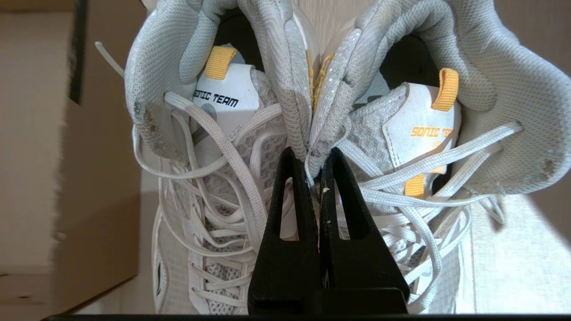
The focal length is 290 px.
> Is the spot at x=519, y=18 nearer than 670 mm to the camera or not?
yes
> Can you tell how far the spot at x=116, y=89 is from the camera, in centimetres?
About 31.9 cm.
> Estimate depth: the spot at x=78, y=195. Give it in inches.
Depth: 10.9 in.
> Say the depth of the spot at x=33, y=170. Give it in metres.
Its depth is about 0.357 m.
